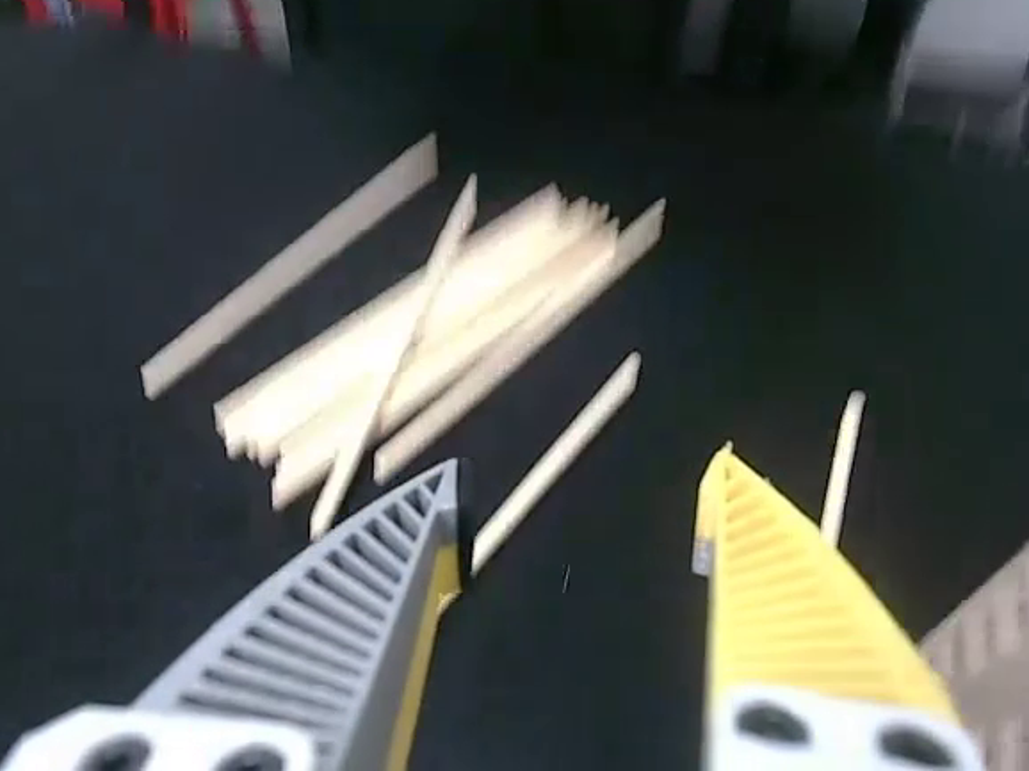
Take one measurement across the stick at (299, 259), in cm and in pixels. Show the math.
Real span ≈ 20.1 cm
Edges: (142, 384), (435, 152)
Span in pixels = √((435 − 142)² + (384 − 152)²) = 374 px
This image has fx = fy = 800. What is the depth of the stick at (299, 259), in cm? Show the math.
Distance from the camera = focal length × real span / span in pixels = 800 × 20.1 / 374 = 43.0 cm
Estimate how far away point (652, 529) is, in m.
0.306
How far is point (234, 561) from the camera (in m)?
0.303
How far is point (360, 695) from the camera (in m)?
0.082
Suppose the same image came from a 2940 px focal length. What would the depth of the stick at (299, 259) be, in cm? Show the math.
Distance from the camera = focal length × real span / span in pixels = 2940 × 20.1 / 374 = 158.0 cm
